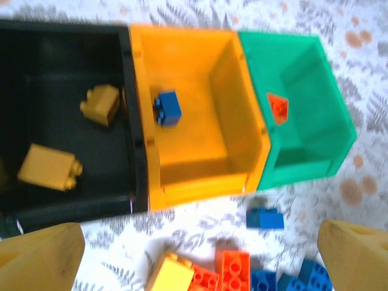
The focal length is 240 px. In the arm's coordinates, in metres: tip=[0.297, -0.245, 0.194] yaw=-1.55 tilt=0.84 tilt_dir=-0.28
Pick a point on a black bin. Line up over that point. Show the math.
Black bin: at (60, 73)
Going straight down, the gripper lands at: (149, 231)
Gap right in the picture ~ -0.110 m
Gap up in the picture ~ 0.169 m
Picture right, in the arm's axes = (cos(yaw), sin(yaw)) = (cos(-1.55), sin(-1.55)) = (0.021, -1.000)
Picture up, in the arm's axes = (-sin(yaw), cos(yaw)) = (1.000, 0.021)
Move = gap right * picture right + gap up * picture up = -0.110 * (0.021, -1.000) + 0.169 * (1.000, 0.021) = (0.167, 0.114) m
Goal = tip + move = (0.297, -0.245) + (0.167, 0.114) = (0.464, -0.131) m
Distance to move = sqrt(0.167**2 + 0.114**2) = 0.202 m
Lined up before moving (within 0.02 m)? 0.202 >= 0.02, so no
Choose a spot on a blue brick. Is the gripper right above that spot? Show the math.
Blue brick: at (167, 109)
Going straight down, the gripper lands at: (149, 231)
Gap right in the picture ~ 0.009 m
Gap up in the picture ~ 0.127 m
Picture right, in the arm's axes = (cos(yaw), sin(yaw)) = (cos(-1.55), sin(-1.55)) = (0.021, -1.000)
Picture up, in the arm's axes = (-sin(yaw), cos(yaw)) = (1.000, 0.021)
Move = gap right * picture right + gap up * picture up = 0.009 * (0.021, -1.000) + 0.127 * (1.000, 0.021) = (0.127, -0.006) m
Goal = tip + move = (0.297, -0.245) + (0.127, -0.006) = (0.424, -0.251) m
Distance to move = sqrt(0.127**2 + (-0.006)**2) = 0.127 m
Lined up (within 0.02 m)? 0.127 >= 0.02, so no
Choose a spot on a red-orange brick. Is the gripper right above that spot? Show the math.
Red-orange brick: at (278, 104)
Going straight down, the gripper lands at: (149, 231)
Gap right in the picture ~ 0.162 m
Gap up in the picture ~ 0.161 m
Picture right, in the arm's axes = (cos(yaw), sin(yaw)) = (cos(-1.55), sin(-1.55)) = (0.021, -1.000)
Picture up, in the arm's axes = (-sin(yaw), cos(yaw)) = (1.000, 0.021)
Move = gap right * picture right + gap up * picture up = 0.162 * (0.021, -1.000) + 0.161 * (1.000, 0.021) = (0.164, -0.159) m
Goal = tip + move = (0.297, -0.245) + (0.164, -0.159) = (0.461, -0.404) m
Distance to move = sqrt(0.164**2 + (-0.159)**2) = 0.228 m
Lined up (within 0.02 m)? 0.228 >= 0.02, so no
